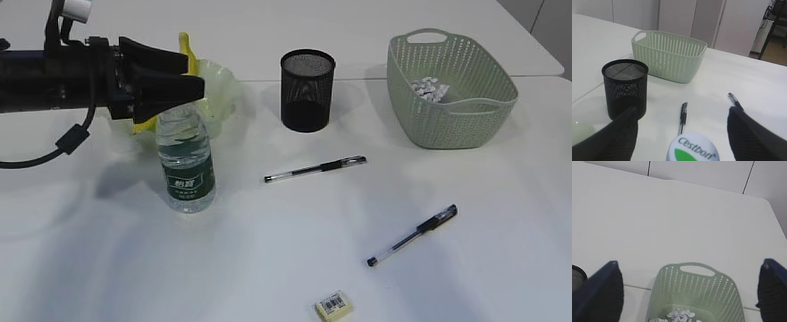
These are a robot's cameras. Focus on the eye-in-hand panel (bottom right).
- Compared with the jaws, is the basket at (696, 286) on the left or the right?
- Right
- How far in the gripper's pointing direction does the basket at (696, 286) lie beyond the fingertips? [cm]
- Around 30.7 centimetres
